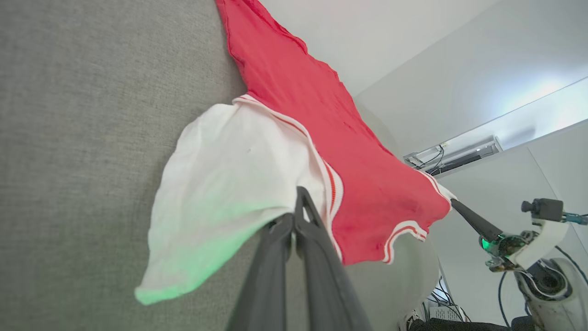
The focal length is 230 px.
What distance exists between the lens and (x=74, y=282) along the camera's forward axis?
0.114 meters

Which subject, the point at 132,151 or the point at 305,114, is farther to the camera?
the point at 305,114

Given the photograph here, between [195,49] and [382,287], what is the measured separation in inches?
14.64

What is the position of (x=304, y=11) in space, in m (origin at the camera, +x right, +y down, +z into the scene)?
(0.026, -0.329, 0.502)

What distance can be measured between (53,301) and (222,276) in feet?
0.305

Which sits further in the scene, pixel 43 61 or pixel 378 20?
pixel 378 20

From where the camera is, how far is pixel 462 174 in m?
1.329

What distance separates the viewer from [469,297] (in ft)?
3.404

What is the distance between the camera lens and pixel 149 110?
16.9 centimetres

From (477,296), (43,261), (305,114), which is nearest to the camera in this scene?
(43,261)

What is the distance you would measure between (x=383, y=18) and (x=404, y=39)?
11.5 centimetres

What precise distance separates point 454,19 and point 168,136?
76.8 centimetres

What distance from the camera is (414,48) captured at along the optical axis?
0.662m

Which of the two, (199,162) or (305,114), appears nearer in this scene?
(199,162)

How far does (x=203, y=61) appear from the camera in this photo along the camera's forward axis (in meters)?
0.223

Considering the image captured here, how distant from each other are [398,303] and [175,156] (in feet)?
1.199

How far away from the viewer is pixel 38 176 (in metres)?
0.117

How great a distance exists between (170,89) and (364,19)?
0.532m

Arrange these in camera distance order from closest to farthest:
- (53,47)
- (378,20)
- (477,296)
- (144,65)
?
(53,47), (144,65), (378,20), (477,296)

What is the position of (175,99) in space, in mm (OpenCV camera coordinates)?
(-96, -49, 186)

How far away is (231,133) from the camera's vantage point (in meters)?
0.170

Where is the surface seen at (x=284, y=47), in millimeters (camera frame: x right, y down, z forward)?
(-13, -174, 352)

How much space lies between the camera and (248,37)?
0.287 meters
